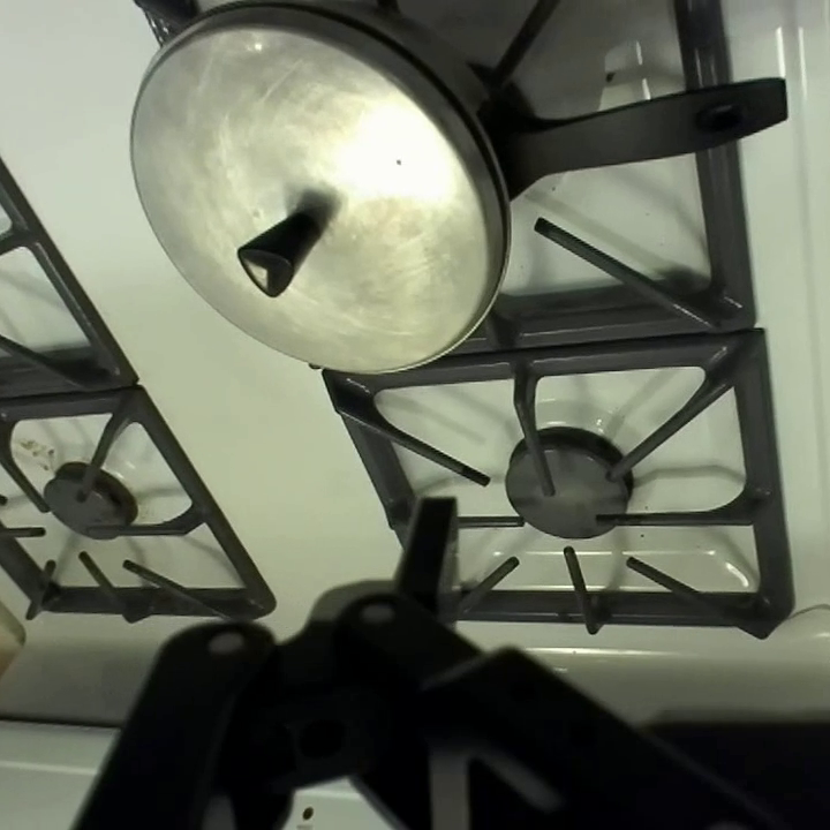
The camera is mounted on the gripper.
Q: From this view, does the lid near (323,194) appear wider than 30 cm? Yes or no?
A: no
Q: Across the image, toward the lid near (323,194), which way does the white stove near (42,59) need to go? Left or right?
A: right
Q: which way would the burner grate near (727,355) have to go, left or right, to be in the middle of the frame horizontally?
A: left
